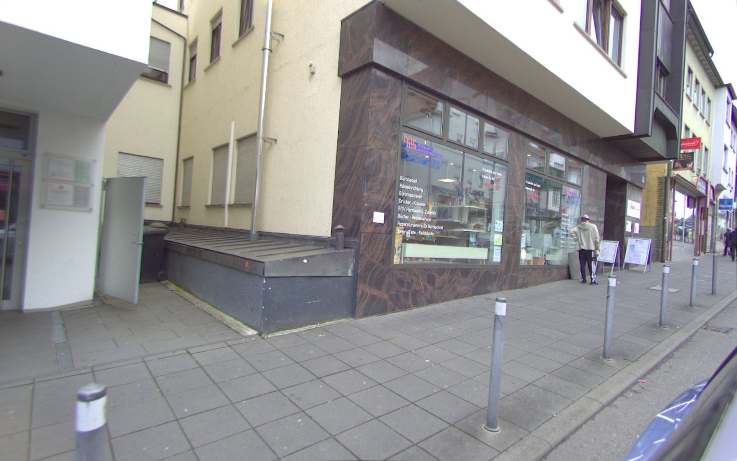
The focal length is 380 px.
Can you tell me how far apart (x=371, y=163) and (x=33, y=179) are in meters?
4.95

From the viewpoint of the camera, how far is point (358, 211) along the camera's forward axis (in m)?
5.51

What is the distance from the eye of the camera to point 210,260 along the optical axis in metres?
6.14

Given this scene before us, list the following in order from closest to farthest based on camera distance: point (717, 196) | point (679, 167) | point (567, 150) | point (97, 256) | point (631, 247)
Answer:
point (97, 256) → point (567, 150) → point (631, 247) → point (679, 167) → point (717, 196)

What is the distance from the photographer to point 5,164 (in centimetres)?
557

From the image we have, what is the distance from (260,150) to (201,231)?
13.0 feet

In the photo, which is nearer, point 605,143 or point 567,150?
point 567,150

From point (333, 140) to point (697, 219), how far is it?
23663 mm

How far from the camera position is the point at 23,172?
569 centimetres

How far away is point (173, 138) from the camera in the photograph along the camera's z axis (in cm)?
1330

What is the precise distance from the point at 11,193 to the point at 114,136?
25.0 feet

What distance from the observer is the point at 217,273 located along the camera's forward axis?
5.80 m

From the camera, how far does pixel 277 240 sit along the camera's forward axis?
7.29 m

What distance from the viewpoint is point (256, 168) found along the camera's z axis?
7.46 m

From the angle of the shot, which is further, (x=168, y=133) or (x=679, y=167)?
(x=679, y=167)

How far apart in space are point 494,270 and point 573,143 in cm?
447

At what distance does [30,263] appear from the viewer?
5529mm

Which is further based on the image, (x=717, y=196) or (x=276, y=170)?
(x=717, y=196)

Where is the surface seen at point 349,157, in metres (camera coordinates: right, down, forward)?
(-0.21, -1.00, 5.76)

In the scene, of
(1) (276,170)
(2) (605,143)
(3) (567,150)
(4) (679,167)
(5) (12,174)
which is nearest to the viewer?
(5) (12,174)

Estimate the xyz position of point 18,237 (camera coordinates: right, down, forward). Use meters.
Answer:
(-5.14, 0.17, 5.68)

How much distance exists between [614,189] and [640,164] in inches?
53.4

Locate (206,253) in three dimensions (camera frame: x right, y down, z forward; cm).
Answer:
(-258, 43, 626)
